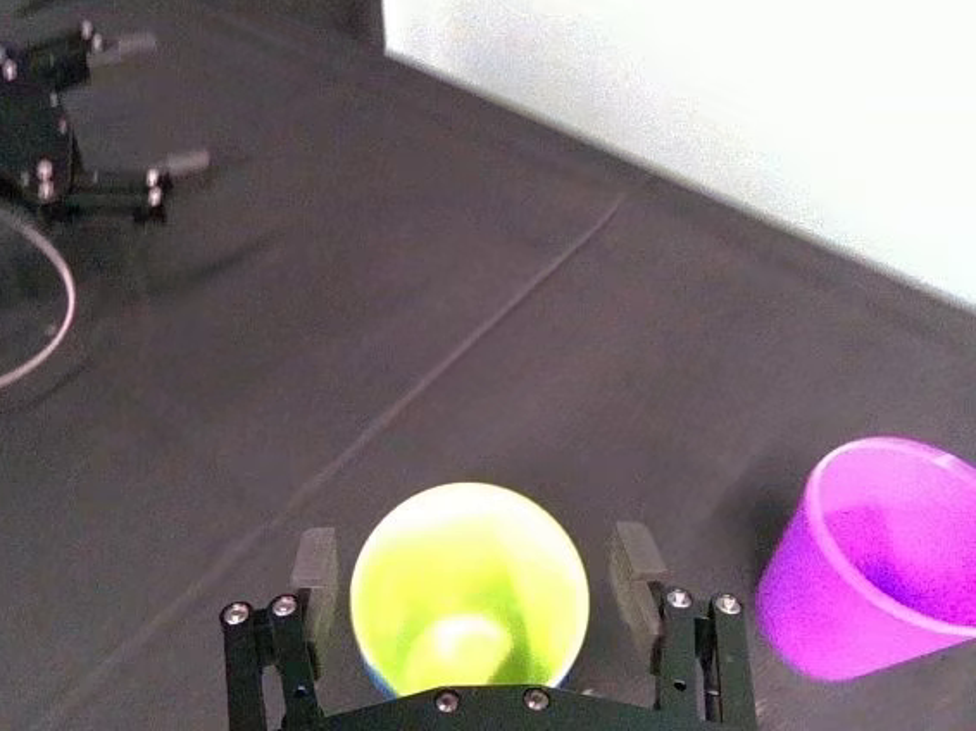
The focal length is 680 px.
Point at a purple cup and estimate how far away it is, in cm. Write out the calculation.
Pixel: (876, 559)
Edge pixels: (866, 438), (866, 674)
Apparent size = 674 − 438 = 236 px
Physical size ≈ 8.3 cm
Depth = focal length × physical size ÷ apparent size = 680 × 8.3 ÷ 236 = 23.9 cm
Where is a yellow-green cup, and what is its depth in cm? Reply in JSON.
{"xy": [468, 595], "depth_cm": 22.8}
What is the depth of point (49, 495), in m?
0.31
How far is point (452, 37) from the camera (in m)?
0.88
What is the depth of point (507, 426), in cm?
33.0
